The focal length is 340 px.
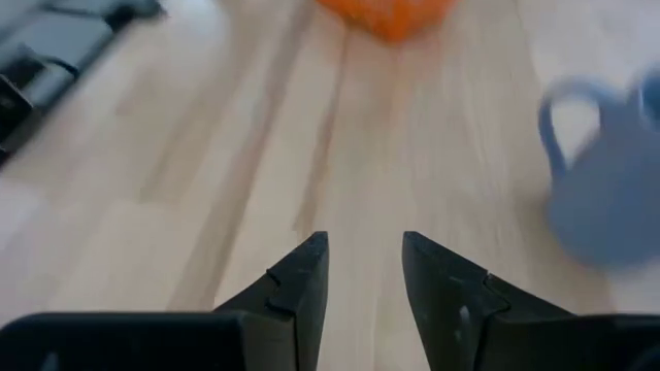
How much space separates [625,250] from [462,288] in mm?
181

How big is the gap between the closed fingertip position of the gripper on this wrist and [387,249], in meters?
0.108

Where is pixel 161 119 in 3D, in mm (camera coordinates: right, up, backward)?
(-139, 56, -271)

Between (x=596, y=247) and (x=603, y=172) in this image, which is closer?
(x=603, y=172)

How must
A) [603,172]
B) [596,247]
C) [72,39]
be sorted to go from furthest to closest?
1. [72,39]
2. [596,247]
3. [603,172]

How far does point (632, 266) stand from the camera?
0.656ft

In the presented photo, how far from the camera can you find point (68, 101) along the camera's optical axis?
0.918 feet

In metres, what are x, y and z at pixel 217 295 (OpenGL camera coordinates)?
(-0.066, -0.062, -0.192)

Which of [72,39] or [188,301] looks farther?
[72,39]

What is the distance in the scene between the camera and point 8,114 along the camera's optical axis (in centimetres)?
23.8

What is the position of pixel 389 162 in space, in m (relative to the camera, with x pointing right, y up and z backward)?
(0.043, 0.019, -0.253)

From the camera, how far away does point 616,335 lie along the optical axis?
1.38 inches

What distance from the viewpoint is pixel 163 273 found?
0.199 metres

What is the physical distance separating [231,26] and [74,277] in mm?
277

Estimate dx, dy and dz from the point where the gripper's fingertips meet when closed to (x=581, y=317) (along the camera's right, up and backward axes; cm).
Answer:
(1.9, 0.3, 7.0)

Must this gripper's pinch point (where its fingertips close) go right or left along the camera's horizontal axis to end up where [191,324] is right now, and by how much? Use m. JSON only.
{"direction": "left", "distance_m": 0.025}

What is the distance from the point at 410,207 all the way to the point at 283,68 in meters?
0.181

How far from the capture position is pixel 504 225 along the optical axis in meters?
0.225

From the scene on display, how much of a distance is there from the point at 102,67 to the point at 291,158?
0.210 m

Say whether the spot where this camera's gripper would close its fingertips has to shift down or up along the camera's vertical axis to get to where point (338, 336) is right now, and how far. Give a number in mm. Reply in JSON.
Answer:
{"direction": "down", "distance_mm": 62}

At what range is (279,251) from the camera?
0.209 meters

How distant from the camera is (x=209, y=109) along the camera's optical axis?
28.0 cm

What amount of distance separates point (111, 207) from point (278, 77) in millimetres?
172

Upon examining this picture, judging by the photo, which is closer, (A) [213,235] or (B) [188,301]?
(B) [188,301]

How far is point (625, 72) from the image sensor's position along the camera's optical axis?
327mm

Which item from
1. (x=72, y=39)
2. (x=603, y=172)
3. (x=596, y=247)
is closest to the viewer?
(x=603, y=172)

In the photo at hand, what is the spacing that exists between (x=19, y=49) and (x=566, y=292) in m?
0.423
